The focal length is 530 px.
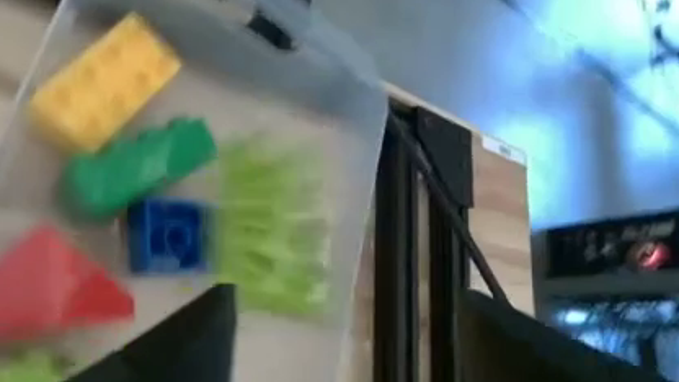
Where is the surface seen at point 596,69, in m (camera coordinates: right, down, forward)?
(1.358, -0.642, 2.961)

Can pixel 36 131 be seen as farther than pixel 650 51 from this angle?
No

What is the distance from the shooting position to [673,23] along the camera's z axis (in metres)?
3.875

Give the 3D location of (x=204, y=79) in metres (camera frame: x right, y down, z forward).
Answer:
(-0.070, -0.058, 0.273)

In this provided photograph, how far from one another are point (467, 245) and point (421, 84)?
5.120 ft

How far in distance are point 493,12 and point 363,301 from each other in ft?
7.416

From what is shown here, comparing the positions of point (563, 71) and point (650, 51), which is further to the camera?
point (650, 51)

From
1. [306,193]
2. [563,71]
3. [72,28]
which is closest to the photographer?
[72,28]

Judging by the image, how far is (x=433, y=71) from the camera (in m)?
1.947

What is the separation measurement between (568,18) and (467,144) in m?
2.797

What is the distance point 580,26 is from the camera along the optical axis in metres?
2.927

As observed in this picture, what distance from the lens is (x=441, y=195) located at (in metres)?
0.374

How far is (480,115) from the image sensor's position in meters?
2.097

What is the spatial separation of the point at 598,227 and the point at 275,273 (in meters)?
1.948

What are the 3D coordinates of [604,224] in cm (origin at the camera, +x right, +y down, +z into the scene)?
(94.6, 12.2, 197.3)

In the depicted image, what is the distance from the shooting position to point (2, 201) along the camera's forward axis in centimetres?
20.5

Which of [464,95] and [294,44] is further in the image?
[464,95]

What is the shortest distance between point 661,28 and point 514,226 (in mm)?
3991

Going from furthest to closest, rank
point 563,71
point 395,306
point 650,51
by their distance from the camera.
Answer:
point 650,51 > point 563,71 > point 395,306

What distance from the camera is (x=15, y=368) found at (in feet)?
0.582

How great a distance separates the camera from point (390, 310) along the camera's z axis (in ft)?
1.091

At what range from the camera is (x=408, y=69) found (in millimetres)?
1849

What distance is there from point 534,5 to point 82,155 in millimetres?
2755
